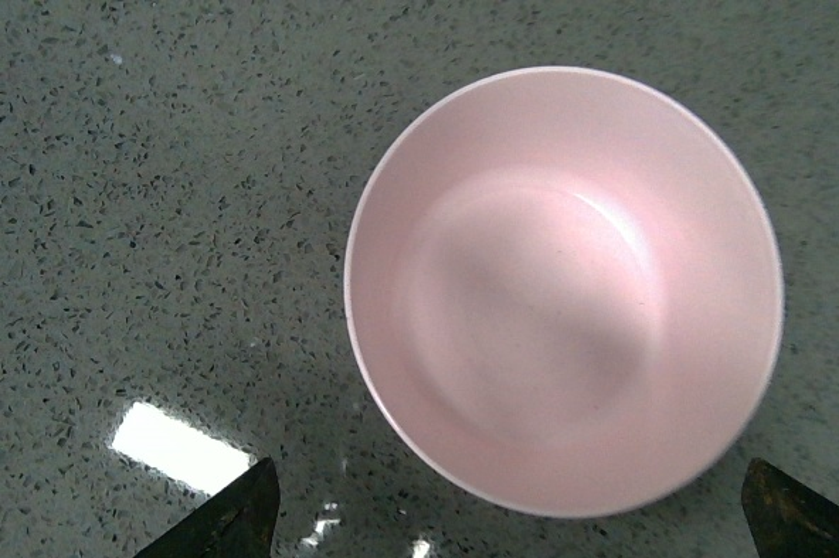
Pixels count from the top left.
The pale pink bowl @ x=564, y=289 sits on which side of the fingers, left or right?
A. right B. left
A
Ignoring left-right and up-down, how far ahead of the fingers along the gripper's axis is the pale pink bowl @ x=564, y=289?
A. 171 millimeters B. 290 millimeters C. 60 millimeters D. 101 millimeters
D
